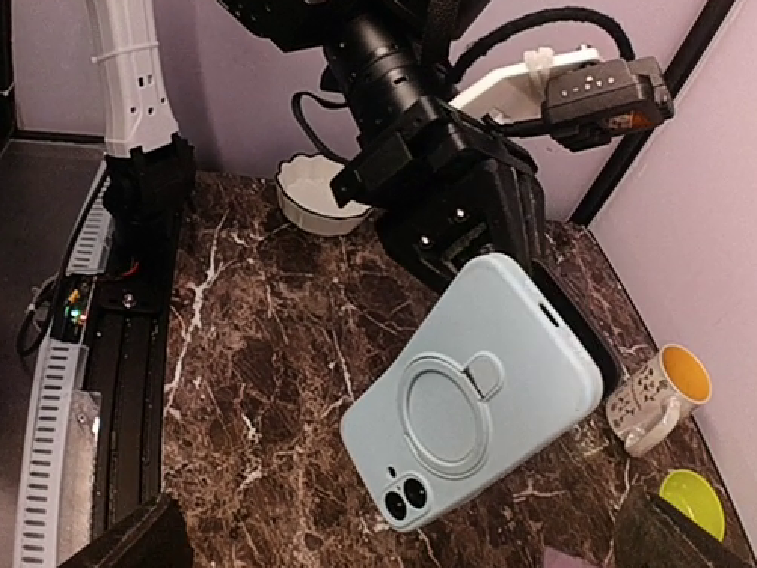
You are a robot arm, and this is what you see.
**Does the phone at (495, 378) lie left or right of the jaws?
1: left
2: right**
2

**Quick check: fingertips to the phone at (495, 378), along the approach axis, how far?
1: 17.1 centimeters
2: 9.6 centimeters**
2

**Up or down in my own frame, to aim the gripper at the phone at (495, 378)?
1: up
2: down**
2

